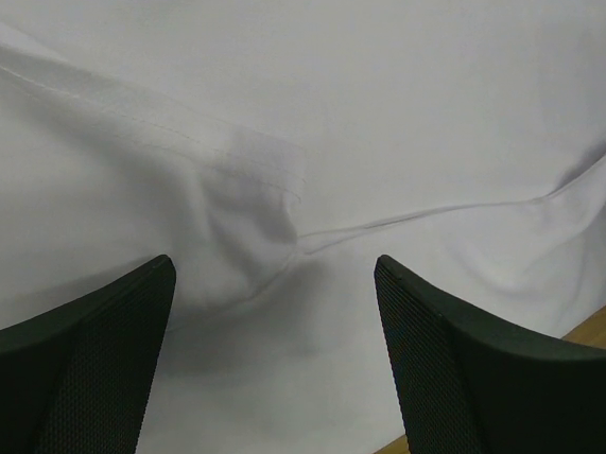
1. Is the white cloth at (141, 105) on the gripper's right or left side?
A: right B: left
B
